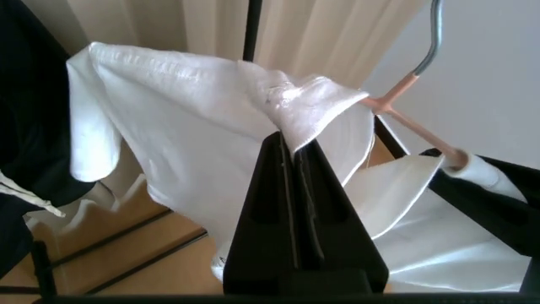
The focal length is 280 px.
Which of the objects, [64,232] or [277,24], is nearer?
[277,24]

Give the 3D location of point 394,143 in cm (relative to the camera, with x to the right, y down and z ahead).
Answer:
(71.9, -4.5, 154.1)

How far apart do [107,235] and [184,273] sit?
360 mm

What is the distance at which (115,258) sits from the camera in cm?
110.8

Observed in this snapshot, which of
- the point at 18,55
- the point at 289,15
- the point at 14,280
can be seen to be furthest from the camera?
the point at 14,280

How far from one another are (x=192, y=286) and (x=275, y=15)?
3.379 feet

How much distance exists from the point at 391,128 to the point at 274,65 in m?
0.963

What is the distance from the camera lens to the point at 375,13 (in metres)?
0.855

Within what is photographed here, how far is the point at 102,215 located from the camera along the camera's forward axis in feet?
3.851

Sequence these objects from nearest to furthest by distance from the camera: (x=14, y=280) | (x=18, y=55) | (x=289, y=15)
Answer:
1. (x=18, y=55)
2. (x=289, y=15)
3. (x=14, y=280)

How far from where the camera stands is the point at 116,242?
1.136m

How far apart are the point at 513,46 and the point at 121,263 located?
1.729 metres

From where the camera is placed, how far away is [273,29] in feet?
2.512

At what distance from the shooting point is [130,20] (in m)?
0.578

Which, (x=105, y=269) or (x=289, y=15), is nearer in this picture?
(x=289, y=15)

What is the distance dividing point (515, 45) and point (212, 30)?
110.2 centimetres

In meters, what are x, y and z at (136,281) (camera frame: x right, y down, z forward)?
(-0.521, 0.516, 1.081)

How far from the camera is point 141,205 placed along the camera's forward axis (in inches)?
47.94

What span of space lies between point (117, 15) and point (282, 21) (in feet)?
1.327

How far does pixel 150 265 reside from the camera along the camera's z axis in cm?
111.5

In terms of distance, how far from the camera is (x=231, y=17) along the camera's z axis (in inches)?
26.55

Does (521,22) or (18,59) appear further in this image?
(521,22)

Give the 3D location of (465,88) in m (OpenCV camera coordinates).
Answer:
(0.873, -0.280, 1.192)
